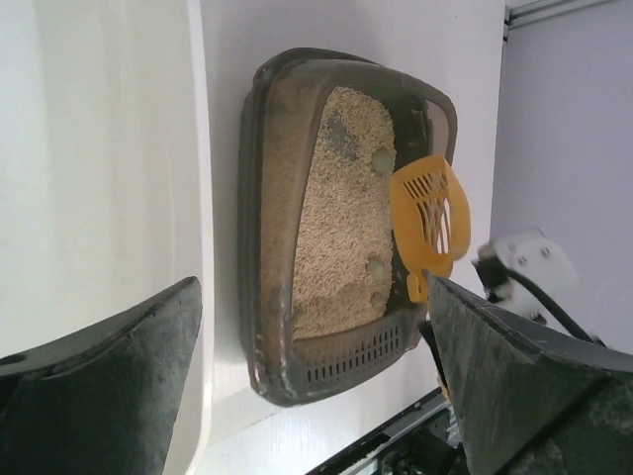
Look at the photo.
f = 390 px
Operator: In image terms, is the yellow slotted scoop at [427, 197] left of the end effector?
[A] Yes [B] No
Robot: B
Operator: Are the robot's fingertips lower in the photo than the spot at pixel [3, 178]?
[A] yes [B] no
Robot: A
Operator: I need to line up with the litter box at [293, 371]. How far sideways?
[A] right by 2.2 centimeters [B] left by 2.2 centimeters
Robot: B
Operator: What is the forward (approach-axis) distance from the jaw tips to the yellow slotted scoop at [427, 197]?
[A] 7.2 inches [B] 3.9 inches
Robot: A
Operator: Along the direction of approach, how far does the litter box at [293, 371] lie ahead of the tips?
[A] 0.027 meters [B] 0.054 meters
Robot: B
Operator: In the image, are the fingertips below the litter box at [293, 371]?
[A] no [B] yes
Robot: A
